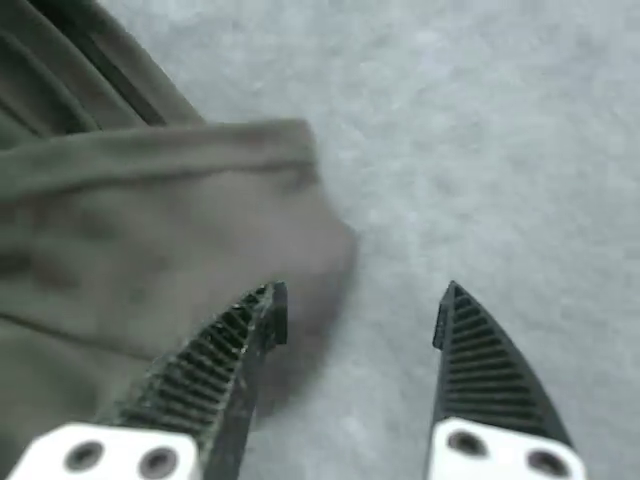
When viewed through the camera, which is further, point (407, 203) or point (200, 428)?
point (407, 203)

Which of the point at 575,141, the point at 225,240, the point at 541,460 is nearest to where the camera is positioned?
the point at 541,460

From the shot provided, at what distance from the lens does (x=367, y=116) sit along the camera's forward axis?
188 mm

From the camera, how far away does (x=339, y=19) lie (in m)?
0.188

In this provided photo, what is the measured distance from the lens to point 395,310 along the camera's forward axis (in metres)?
0.186

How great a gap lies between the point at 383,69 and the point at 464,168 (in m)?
0.053

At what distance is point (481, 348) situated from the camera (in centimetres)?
10.1

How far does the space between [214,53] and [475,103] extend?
0.110 metres

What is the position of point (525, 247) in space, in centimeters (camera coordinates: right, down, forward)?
(8.8, 0.5, 19.1)

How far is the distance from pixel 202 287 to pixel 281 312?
0.054 meters

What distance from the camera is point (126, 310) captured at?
0.170m

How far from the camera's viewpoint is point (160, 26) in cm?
18.2

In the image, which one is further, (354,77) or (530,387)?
(354,77)

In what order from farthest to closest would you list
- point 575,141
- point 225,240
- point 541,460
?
point 575,141
point 225,240
point 541,460

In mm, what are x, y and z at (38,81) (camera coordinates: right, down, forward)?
(-96, -54, 159)

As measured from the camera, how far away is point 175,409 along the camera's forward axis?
0.085 metres

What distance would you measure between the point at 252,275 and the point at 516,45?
14.7cm

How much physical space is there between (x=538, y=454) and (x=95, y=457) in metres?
0.072

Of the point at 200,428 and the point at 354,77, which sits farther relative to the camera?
the point at 354,77

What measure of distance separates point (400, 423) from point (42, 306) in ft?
0.474

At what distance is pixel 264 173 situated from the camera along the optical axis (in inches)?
6.88

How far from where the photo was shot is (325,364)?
183 millimetres

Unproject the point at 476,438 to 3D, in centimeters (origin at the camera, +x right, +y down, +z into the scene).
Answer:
(2.7, 3.4, 7.7)
